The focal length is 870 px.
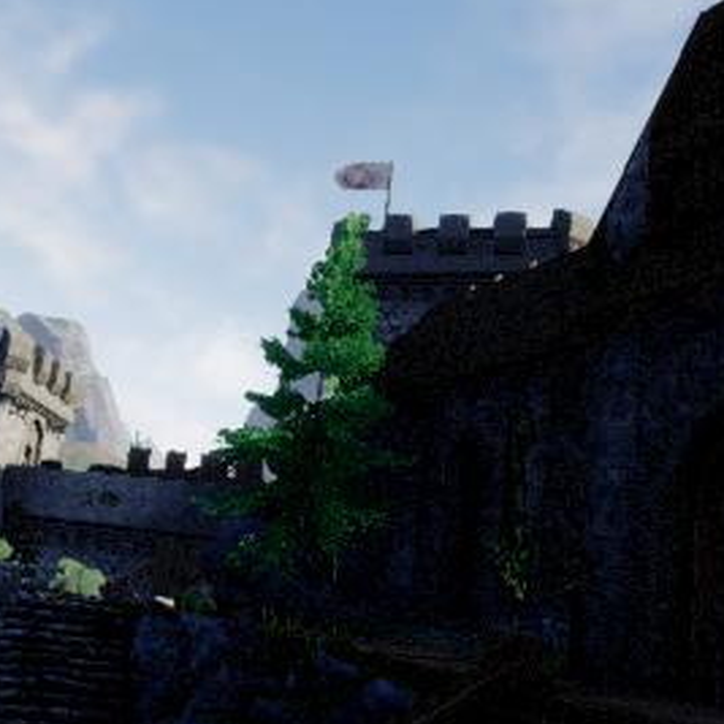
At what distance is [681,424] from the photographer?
1122 cm

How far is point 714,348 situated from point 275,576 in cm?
1096

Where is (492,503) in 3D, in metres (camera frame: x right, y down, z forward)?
(2.65, 3.07, 18.47)

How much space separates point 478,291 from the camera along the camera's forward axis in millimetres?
23181

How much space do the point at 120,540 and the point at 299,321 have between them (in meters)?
26.5

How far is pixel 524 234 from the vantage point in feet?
131

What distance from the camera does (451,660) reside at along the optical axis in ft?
39.7

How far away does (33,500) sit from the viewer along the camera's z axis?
43401mm

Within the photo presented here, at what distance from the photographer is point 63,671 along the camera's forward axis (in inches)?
565

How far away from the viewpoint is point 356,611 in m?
19.6

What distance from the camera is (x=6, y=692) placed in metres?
13.4

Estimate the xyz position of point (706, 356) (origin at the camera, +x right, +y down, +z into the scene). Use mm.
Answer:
(4170, 4, 11179)

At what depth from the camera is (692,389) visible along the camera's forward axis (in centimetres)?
1122

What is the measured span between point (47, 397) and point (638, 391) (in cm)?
4262

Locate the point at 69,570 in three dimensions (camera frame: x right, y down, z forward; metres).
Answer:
(-9.64, 6.92, 27.11)
